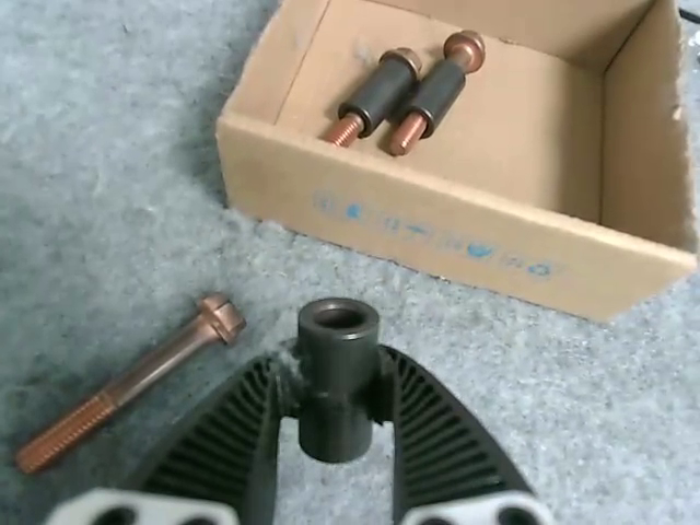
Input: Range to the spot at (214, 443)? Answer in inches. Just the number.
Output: 3.5
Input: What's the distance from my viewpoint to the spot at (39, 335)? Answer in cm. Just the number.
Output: 16.0
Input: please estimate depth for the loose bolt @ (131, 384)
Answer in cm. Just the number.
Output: 15.1
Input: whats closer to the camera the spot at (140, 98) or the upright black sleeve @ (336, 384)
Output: upright black sleeve @ (336, 384)
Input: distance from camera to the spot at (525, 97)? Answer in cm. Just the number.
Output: 24.4
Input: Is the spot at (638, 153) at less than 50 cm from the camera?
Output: yes
